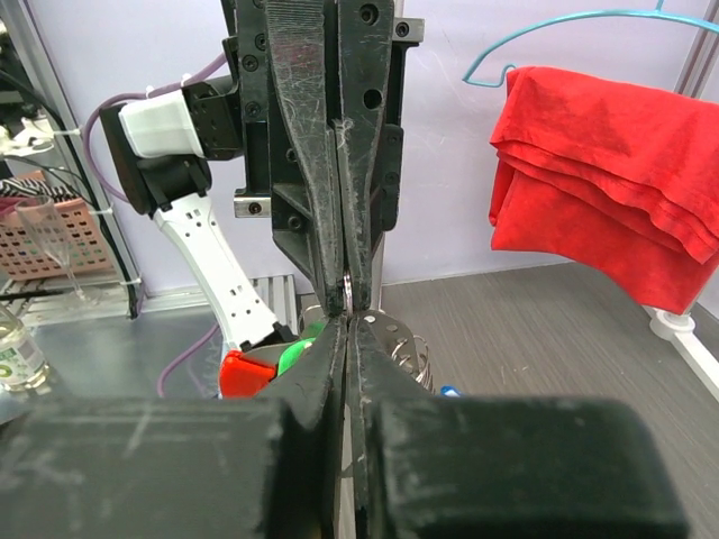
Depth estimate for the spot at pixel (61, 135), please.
632 millimeters
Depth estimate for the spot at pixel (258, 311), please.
540 millimeters
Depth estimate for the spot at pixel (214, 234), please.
528 millimeters
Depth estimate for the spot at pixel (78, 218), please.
816 millimeters
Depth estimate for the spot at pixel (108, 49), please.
600 millimeters
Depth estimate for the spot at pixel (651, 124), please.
500 millimeters
